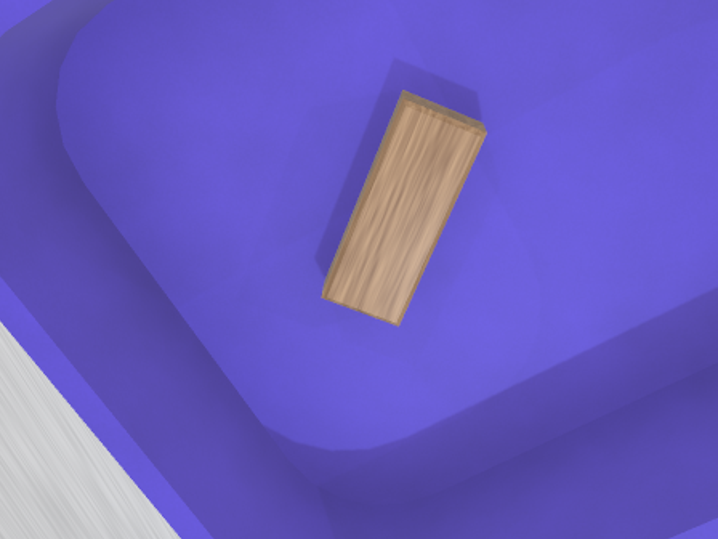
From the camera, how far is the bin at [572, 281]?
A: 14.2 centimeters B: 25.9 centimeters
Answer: B: 25.9 centimeters
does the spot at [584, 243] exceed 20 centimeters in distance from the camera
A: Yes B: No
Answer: A: Yes
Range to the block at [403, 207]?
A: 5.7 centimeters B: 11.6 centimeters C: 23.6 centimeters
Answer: C: 23.6 centimeters
